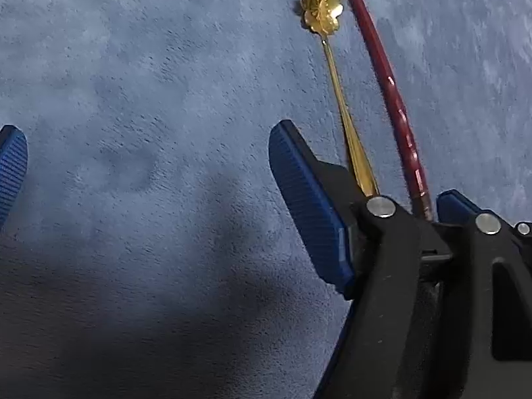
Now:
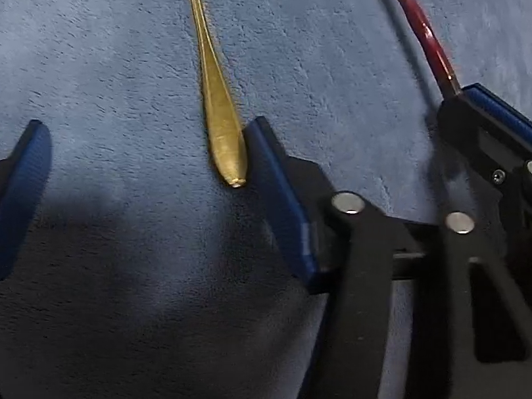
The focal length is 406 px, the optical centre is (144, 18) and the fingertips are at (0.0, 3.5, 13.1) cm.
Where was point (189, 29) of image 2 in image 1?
[331, 107]
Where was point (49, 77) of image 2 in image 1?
[233, 134]
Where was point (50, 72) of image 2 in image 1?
[233, 130]
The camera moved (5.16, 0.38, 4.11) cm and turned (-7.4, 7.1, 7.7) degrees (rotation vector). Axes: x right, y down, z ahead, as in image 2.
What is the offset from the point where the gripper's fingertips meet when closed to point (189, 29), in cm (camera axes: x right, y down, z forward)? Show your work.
In image 1: (331, 107)
Lens distortion: too large to triangulate
Depth ≈ 14.1 cm
Right of the camera = (x - centre x) × depth / focal length = (189 - 144) × 14.1 / 406 = 1.6 cm
Down from the camera = (y - centre y) × depth / focal length = (29 - 18) × 14.1 / 406 = 0.4 cm
Offset = (right, down, depth) - fingertips = (1.6, 0.4, 14.1) - (0.0, 3.5, 13.1) = (1.6, -3.1, 1.0) cm
Would closing now pinch that exact spot? no
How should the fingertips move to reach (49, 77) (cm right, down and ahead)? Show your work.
In image 1: (233, 134)
Lens distortion: small
Corrected for the turn = (233, 134) rotated by (7.4, -7.1, -7.7) degrees = (190, 68)
Shift in x = 190 - 49 = 141 px
Pixels from centre = 190 - 144 = 46 px
Depth = (focal length × move right - pixels from centre × move ahead) / shift = (406 × 5.16 - 46 × 4.11) / 141 = (2094.96 - 189.06) / 141 = 1905.9 / 141 = 13.5 cm
Right of the camera = (x - centre x) × depth / focal length = (49 - 144) × 13.5 / 406 = -3.2 cm
Down from the camera = (y - centre y) × depth / focal length = (77 - 18) × 13.5 / 406 = 2.0 cm
Offset = (right, down, depth) - fingertips = (-3.2, 2.0, 13.5) - (0.0, 3.5, 13.1) = (-3.2, -1.5, 0.4) cm
Would closing now pinch that exact spot? maybe
